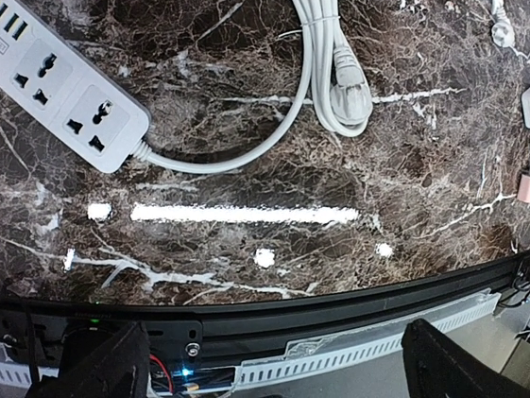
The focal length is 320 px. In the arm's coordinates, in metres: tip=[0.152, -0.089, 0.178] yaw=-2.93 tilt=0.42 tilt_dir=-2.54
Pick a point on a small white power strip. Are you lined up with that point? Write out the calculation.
Small white power strip: at (50, 80)
Going straight down, the gripper lands at: (194, 190)
Error right in the image ~ -0.093 m
Error up in the image ~ 0.092 m
Image right, in the arm's axes = (cos(yaw), sin(yaw)) = (cos(-2.93), sin(-2.93)) = (-0.978, -0.210)
Image up, in the arm's axes = (-sin(yaw), cos(yaw)) = (0.210, -0.978)
Move = error right * image right + error up * image up = -0.093 * (-0.978, -0.210) + 0.092 * (0.210, -0.978) = (0.110, -0.070) m
Goal = tip + move = (0.152, -0.089) + (0.110, -0.070) = (0.262, -0.159) m
Distance to move = sqrt(0.110**2 + (-0.070)**2) = 0.130 m
Lined up (within 0.02 m)? 0.130 >= 0.02, so no
